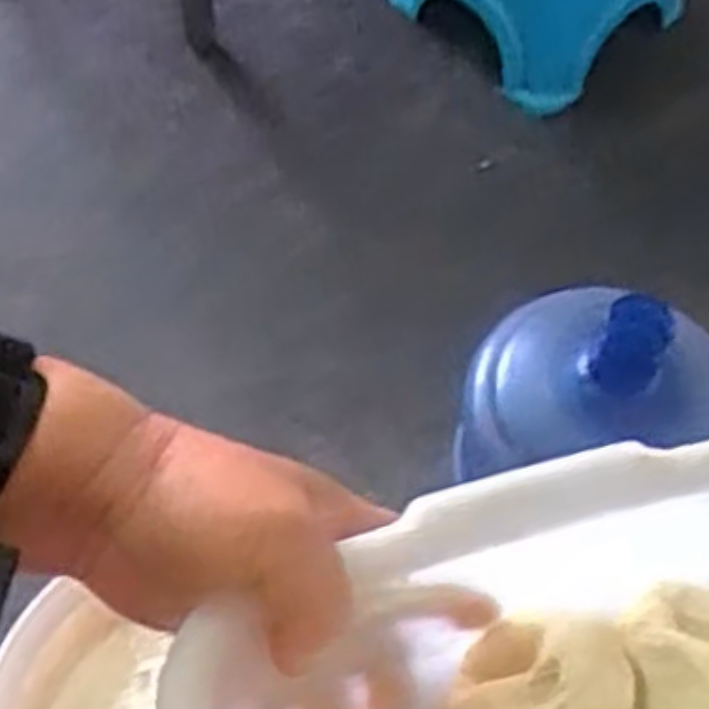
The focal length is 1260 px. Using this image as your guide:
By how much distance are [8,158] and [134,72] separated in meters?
0.22

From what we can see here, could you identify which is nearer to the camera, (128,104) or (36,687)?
(36,687)

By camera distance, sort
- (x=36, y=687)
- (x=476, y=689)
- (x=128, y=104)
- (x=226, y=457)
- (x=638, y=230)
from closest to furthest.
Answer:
1. (x=226, y=457)
2. (x=476, y=689)
3. (x=36, y=687)
4. (x=638, y=230)
5. (x=128, y=104)

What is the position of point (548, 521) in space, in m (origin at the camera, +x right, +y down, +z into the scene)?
(0.062, 0.054, 0.400)

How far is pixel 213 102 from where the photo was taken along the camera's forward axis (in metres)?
1.72

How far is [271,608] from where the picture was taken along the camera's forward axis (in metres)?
0.37

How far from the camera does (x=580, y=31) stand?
5.427ft

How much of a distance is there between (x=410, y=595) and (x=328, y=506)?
0.05 m

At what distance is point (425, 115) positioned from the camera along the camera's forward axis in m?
1.71

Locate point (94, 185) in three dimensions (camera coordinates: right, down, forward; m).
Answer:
(-0.349, -0.224, 1.745)

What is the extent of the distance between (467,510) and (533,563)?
4.3 centimetres

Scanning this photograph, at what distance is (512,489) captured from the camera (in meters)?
0.40

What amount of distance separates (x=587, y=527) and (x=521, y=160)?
4.229 ft

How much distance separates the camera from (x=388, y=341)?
5.163ft

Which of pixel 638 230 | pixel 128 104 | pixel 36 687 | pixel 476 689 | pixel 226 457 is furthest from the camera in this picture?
pixel 128 104

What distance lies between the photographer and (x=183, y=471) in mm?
371

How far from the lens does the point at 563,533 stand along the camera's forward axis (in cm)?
40.8

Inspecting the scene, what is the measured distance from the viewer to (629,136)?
1.63 metres

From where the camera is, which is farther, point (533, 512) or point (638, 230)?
point (638, 230)

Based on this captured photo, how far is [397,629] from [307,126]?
4.367 feet

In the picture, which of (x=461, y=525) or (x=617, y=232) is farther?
(x=617, y=232)

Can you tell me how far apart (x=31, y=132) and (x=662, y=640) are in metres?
1.52

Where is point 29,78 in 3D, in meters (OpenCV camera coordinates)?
(-0.451, -0.379, 1.820)
